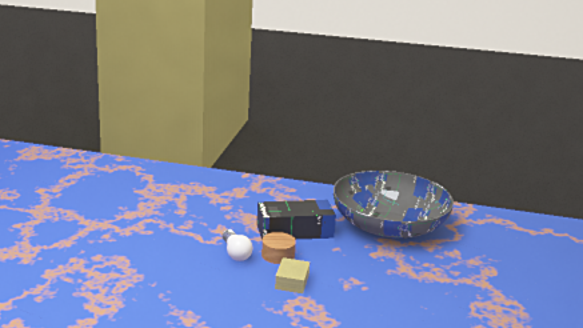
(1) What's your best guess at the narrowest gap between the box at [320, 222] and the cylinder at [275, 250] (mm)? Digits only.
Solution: 17
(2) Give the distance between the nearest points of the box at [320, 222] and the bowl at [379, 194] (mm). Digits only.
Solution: 7
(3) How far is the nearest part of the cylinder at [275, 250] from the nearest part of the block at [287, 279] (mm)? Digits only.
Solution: 15
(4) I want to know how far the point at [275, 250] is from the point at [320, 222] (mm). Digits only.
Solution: 91
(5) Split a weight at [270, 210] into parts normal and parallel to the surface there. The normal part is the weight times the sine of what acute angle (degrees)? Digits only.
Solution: 89
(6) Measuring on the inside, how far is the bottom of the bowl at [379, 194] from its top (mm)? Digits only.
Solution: 45
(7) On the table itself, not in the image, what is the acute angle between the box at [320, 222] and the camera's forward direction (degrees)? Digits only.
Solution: 77
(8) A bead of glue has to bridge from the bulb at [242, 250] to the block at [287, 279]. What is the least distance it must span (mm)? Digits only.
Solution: 41
